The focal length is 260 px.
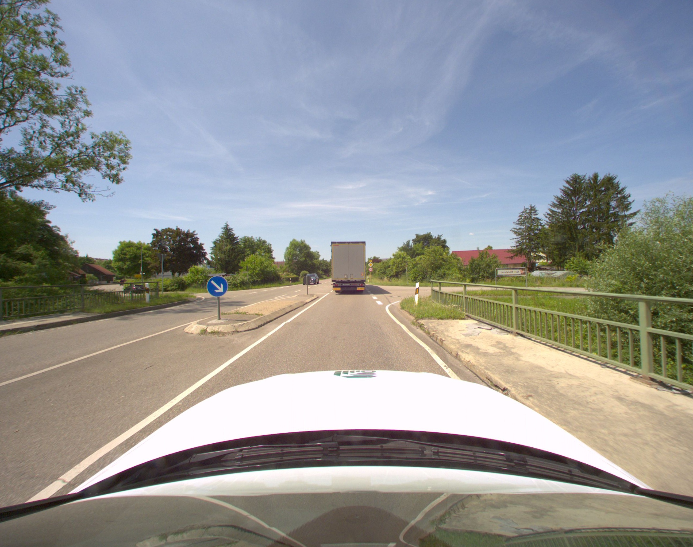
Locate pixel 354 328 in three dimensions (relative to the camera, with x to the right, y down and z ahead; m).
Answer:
(0.09, 1.55, 7.22)

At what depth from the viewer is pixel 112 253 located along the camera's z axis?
230ft

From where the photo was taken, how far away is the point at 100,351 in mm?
5075

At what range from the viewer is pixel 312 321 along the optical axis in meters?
8.34

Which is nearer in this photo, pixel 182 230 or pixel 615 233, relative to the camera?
pixel 615 233

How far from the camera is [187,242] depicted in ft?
175

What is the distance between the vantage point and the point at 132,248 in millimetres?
70171

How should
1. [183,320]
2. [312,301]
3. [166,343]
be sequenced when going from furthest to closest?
[312,301] > [183,320] > [166,343]

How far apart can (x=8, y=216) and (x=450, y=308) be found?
81.1 ft

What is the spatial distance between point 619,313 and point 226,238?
70.1m

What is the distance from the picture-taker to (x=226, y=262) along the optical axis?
64.3 metres

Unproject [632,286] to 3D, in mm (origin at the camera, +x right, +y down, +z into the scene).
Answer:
(7094, 361, 6531)

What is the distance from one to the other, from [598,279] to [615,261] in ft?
1.93

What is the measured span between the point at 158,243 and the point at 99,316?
5263 cm

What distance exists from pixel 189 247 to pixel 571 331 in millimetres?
66194

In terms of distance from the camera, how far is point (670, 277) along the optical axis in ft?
20.6

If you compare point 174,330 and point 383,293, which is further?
point 383,293

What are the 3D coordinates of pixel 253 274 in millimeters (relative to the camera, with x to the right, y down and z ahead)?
(-13506, 312, 35739)

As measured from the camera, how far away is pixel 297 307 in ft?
38.6

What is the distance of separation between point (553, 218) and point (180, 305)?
72.8 m

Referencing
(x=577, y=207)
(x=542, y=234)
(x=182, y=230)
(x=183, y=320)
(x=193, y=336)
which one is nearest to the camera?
(x=193, y=336)

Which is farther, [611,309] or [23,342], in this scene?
[611,309]

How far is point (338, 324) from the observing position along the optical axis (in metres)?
7.70
